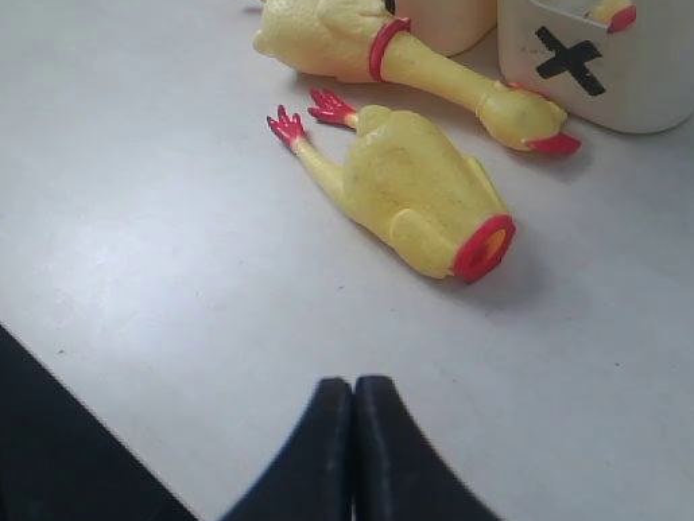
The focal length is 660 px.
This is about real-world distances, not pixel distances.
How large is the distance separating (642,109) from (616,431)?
22.6 cm

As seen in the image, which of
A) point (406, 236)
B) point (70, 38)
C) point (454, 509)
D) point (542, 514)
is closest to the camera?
point (454, 509)

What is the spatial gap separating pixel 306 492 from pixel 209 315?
38.1 cm

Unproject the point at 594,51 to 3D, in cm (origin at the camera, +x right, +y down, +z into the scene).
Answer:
(16.6, -14.0, 44.3)

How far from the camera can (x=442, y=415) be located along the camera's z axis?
1.270ft

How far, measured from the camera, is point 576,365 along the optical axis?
1.287 feet

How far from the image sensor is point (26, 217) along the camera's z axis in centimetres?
52.9

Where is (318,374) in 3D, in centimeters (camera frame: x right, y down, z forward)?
(-1.8, 7.1, 41.3)

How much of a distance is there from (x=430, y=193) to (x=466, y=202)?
0.077 feet

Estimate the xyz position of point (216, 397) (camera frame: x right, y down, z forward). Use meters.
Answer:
(-0.081, 0.085, 0.414)

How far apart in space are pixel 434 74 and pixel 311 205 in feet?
0.444

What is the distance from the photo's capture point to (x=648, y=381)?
38.1 cm

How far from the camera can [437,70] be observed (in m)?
0.497

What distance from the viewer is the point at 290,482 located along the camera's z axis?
82mm

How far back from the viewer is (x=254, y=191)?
50.9cm

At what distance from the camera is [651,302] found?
40.9cm

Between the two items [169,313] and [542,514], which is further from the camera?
[169,313]

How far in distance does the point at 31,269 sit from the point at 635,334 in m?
0.419

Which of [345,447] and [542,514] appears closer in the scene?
[345,447]

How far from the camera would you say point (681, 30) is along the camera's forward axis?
0.399 metres

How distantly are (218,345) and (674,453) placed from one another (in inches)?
10.77

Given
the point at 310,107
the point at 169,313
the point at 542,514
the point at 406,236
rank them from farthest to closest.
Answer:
1. the point at 310,107
2. the point at 169,313
3. the point at 406,236
4. the point at 542,514

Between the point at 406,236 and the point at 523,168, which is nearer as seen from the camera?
the point at 406,236
